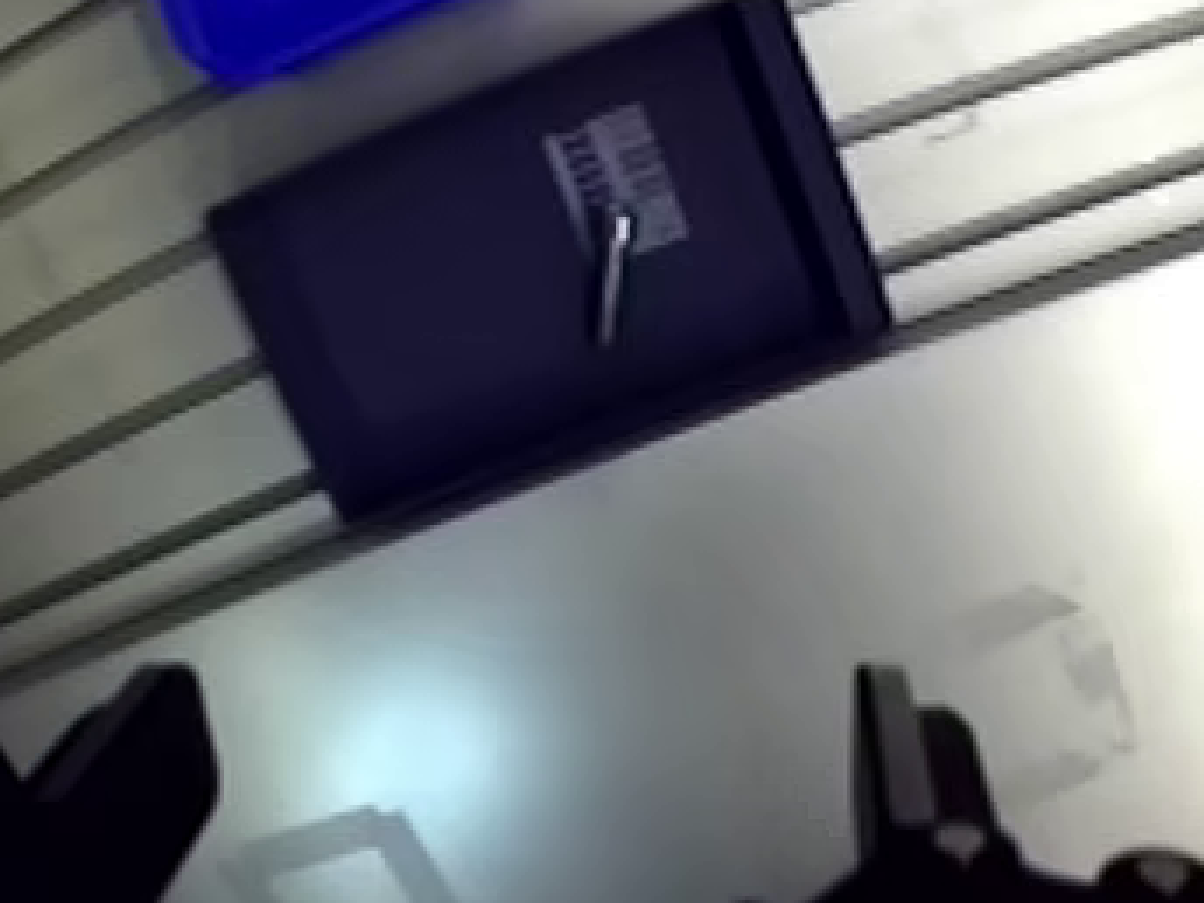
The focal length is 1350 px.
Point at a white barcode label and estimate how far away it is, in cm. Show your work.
Pixel: (610, 166)
Endpoints: (591, 121), (641, 252)
Apparent span = sqrt((641 - 591)^2 + (252 - 121)^2) = 140 px
Actual span: about 4.9 cm
Depth = focal length * actual span / apparent span = 1350 * 4.9 / 140 = 47.3 cm
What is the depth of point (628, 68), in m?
0.43
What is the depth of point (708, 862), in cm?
55.6
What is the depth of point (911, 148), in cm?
45.9
